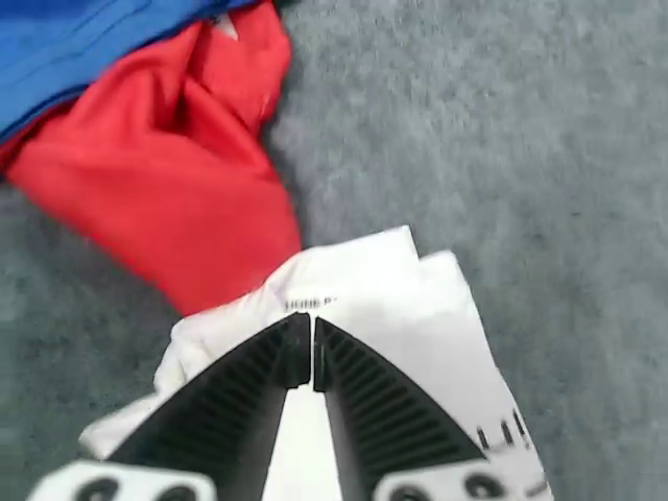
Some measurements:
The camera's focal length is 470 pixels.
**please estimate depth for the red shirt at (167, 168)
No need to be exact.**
15 cm

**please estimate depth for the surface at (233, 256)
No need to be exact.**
17 cm

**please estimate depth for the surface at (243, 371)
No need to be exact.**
11 cm

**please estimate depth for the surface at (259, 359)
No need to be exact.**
11 cm

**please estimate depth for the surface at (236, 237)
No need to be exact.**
16 cm

